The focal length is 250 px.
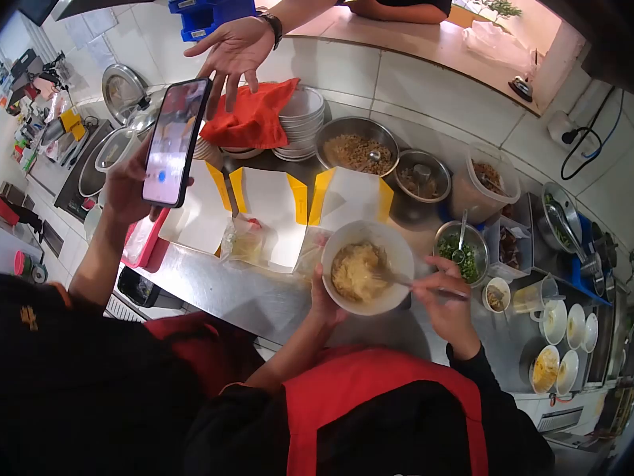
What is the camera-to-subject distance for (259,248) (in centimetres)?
59.2

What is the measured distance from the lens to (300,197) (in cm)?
50.3

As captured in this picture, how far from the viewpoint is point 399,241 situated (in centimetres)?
39.2

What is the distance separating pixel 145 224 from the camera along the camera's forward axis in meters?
0.62

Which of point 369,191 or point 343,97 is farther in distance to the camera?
point 343,97

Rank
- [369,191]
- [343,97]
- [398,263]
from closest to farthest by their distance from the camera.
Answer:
[398,263] < [369,191] < [343,97]

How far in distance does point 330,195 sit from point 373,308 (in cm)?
28.6

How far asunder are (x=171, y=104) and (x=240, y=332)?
750 mm

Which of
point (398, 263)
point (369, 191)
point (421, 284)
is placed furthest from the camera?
point (369, 191)

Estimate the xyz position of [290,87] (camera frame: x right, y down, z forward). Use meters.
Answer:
(-0.069, -0.404, 0.566)

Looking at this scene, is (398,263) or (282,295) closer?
(398,263)

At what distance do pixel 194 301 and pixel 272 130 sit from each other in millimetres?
475

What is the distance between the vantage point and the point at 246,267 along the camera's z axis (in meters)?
0.59

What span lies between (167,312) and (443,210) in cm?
158.8

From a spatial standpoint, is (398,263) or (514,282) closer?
(398,263)

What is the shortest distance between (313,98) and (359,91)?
5.25 inches

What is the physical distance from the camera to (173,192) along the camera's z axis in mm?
242

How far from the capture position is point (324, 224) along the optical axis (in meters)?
0.57

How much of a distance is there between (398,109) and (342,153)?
204 mm

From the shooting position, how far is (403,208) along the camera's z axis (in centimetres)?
67.9

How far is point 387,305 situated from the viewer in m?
0.35

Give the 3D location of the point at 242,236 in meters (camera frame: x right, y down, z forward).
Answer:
(-0.172, -0.003, 0.553)

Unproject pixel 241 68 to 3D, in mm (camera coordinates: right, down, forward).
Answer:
(-115, -260, 296)
